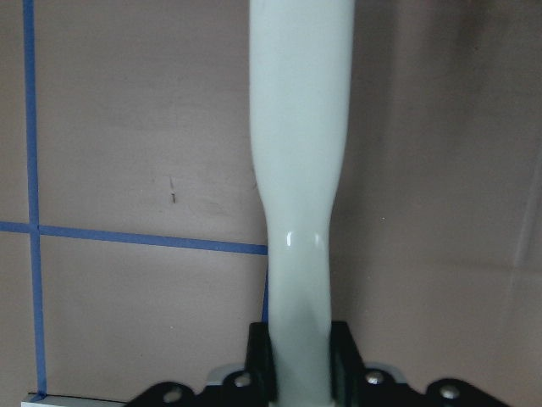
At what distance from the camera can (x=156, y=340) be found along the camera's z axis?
415 mm

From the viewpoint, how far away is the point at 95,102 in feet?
1.20

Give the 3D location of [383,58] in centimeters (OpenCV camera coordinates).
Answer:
(9.8, -13.1, 35.1)

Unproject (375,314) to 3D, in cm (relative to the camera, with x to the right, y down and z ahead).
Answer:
(10.5, 11.1, 40.1)

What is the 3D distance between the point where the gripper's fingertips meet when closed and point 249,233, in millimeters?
232

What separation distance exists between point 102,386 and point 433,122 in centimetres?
43.7

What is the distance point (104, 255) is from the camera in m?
0.40

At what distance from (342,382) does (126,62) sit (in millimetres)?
336

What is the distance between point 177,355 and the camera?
1.369 ft

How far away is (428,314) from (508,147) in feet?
0.58

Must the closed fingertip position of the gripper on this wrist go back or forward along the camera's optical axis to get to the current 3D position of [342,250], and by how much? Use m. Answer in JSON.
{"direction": "forward", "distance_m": 0.228}

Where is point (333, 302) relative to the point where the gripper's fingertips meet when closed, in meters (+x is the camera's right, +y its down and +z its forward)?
(0.049, 0.041, 0.240)

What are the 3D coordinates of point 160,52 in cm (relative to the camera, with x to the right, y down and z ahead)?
(-10.2, -13.8, 35.5)

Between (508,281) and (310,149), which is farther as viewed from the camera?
(508,281)

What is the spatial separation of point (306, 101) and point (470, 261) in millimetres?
320

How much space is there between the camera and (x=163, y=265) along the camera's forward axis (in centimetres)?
39.7

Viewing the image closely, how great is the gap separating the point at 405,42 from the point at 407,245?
188mm

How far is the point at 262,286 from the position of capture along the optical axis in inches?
15.71

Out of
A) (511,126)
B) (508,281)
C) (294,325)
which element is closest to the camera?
(294,325)

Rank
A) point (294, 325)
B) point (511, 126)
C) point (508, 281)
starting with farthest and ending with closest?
point (508, 281)
point (511, 126)
point (294, 325)

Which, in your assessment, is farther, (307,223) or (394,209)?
(394,209)

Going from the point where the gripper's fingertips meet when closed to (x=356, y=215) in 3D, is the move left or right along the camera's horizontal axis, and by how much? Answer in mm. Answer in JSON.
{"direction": "right", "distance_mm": 69}

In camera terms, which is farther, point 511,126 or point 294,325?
point 511,126

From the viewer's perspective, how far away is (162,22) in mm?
350

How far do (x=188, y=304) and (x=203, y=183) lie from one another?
12.8 centimetres

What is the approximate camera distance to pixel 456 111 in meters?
0.36

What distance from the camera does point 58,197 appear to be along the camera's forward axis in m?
0.39
